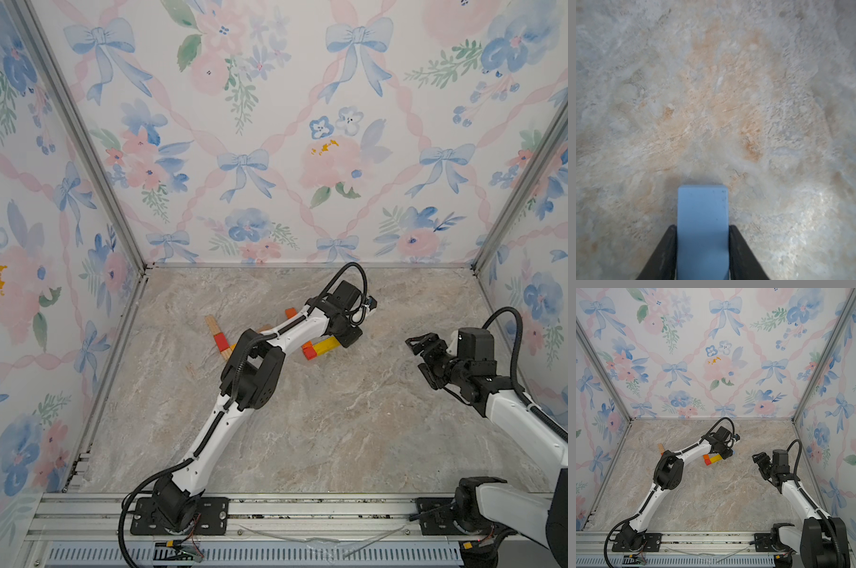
In image space from the wrist cam, does the gripper go up or down toward the blue block seen at x=702, y=223?
=> The answer is up.
